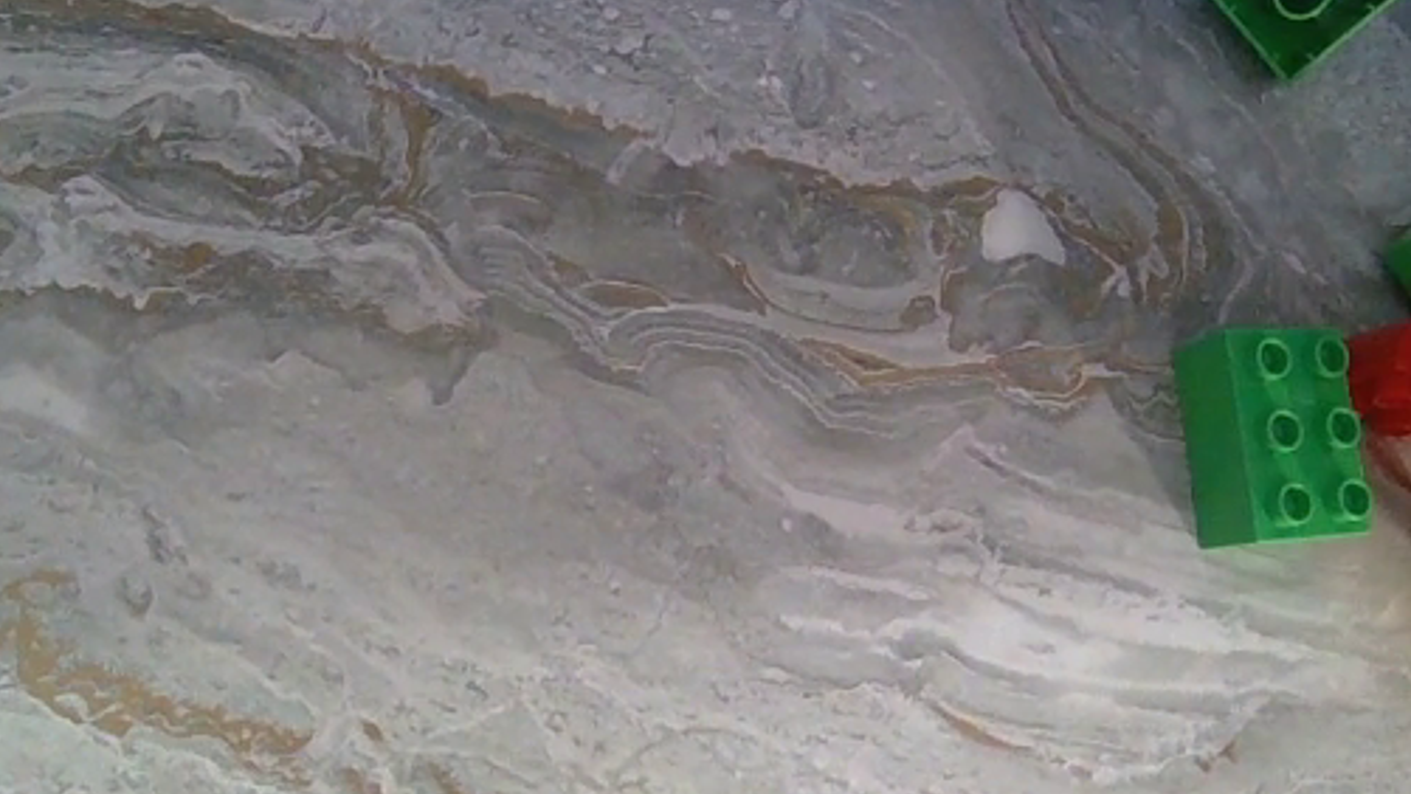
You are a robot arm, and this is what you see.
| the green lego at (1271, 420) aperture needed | 3.7 cm |
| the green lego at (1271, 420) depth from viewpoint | 23.8 cm |
